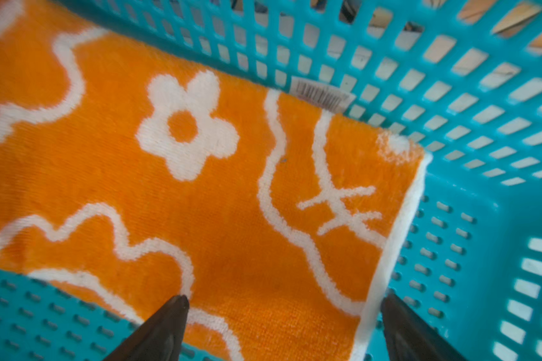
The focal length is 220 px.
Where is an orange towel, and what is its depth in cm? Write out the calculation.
Position in the image: (169, 180)
Edge pixels: (122, 315), (216, 71)
Apparent span = sqrt((216 - 122)^2 + (315 - 71)^2) = 261 px
Physical span ≈ 12.2 cm
Distance = focal length * physical span / apparent span = 220 * 12.2 / 261 = 10.3 cm
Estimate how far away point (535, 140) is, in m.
0.086
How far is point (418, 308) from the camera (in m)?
0.123
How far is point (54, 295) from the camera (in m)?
0.121
